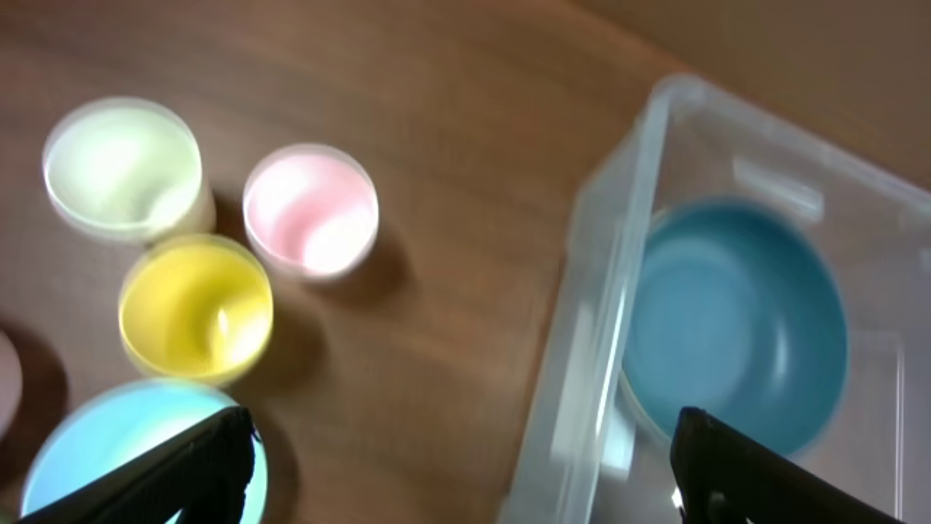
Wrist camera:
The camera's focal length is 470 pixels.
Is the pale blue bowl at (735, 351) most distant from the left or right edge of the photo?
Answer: Left
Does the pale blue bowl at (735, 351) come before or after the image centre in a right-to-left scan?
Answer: Before
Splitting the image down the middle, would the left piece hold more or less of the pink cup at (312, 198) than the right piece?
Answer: More
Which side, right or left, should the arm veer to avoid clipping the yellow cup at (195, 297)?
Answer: Right
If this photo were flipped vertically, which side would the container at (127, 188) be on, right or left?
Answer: Left
